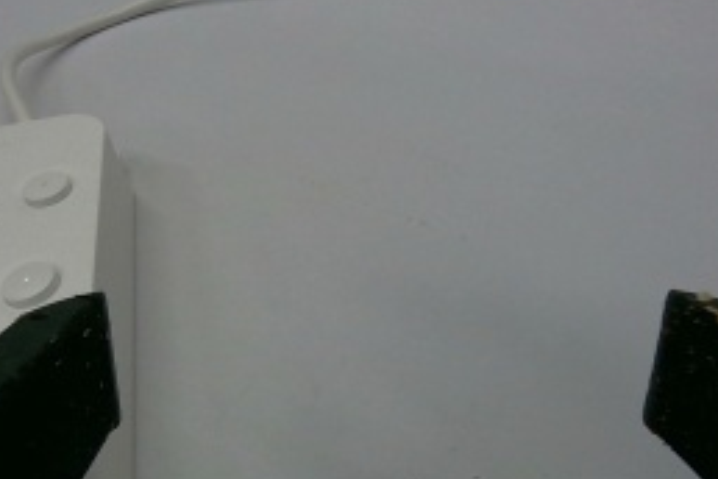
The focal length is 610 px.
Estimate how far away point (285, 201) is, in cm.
22.3
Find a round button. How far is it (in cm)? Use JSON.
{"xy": [32, 282], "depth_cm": 15.3}
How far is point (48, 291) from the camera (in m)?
0.152
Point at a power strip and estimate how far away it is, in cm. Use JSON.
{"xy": [4, 238], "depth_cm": 17.0}
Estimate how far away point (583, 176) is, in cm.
22.2
